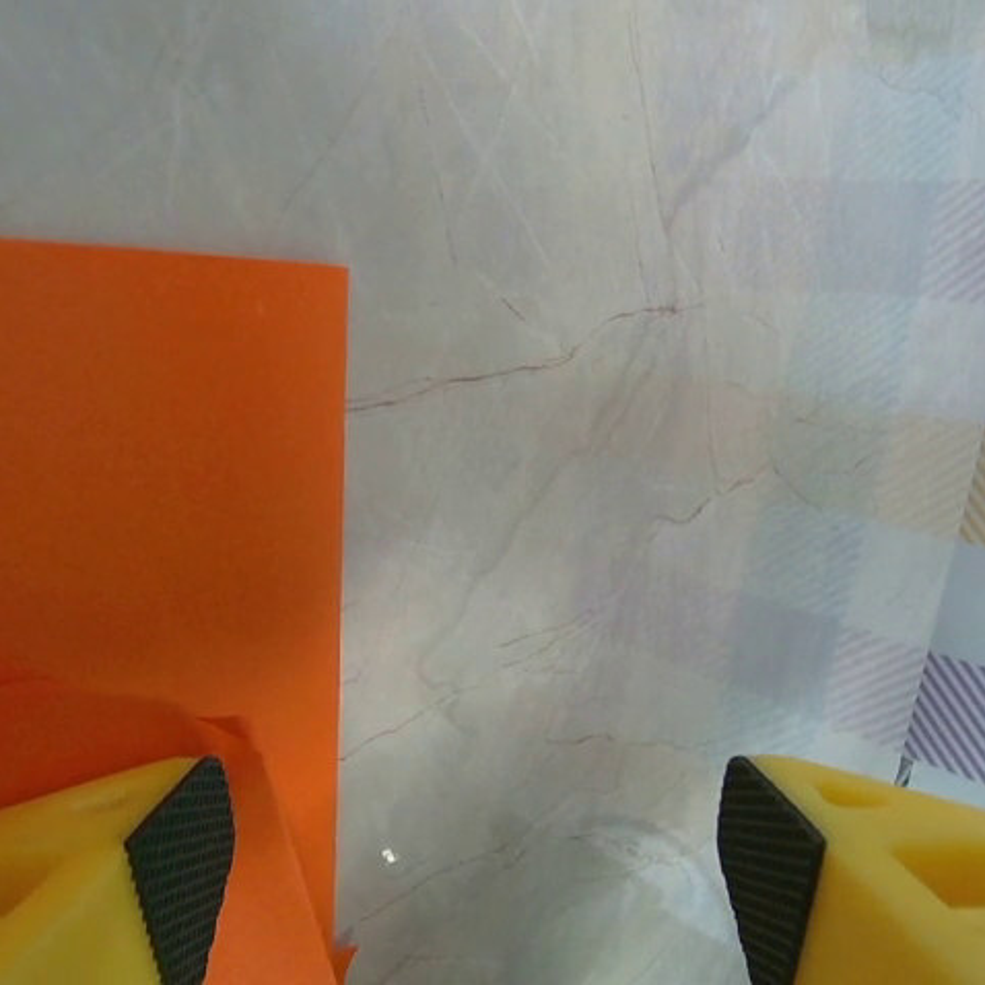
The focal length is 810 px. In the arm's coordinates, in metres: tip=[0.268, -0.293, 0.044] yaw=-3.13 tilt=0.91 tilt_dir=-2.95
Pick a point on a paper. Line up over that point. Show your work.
Paper: pixel (85, 470)
Spot straight below the gripper: (318, 720)
Gap right in the picture ≈ -0.026 m
Gap up in the picture ≈ 0.041 m
Picture right, in the arm's axes = (cos(yaw), sin(yaw)) = (cos(-3.13), sin(-3.13)) = (-1.000, -0.012)
Picture up, in the arm's axes = (-sin(yaw), cos(yaw)) = (0.012, -1.000)
Move = gap right × picture right + gap up × picture up = -0.026 × (-1.000, -0.012) + 0.041 × (0.012, -1.000) = (0.026, -0.041) m
New position = tip + move = (0.268, -0.293) + (0.026, -0.041) = (0.294, -0.334) m
Length of the move = √(0.026² + (-0.041)²) = 0.049 m
Lined up already (within 0.02 m)? 0.049 ≥ 0.02, so no
